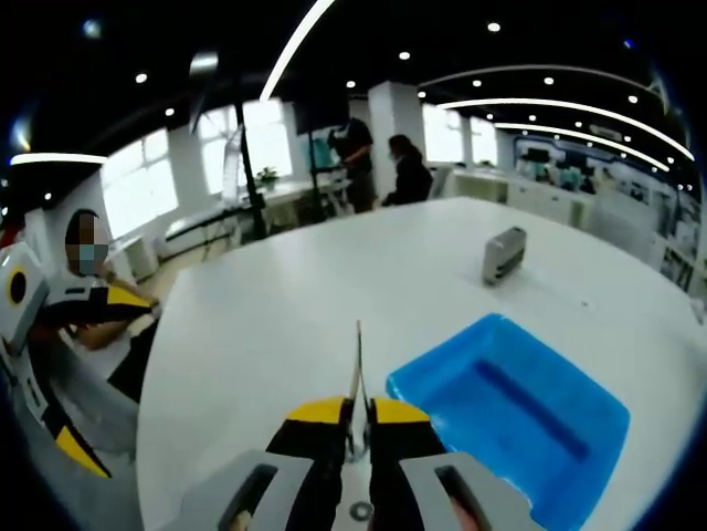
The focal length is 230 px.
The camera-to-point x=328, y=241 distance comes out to 54.0 centimeters.
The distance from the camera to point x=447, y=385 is 17.9 centimeters.
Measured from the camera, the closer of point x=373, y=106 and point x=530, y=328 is point x=530, y=328.
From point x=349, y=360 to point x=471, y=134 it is 626.0 centimeters.
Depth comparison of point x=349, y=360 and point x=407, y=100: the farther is point x=407, y=100.
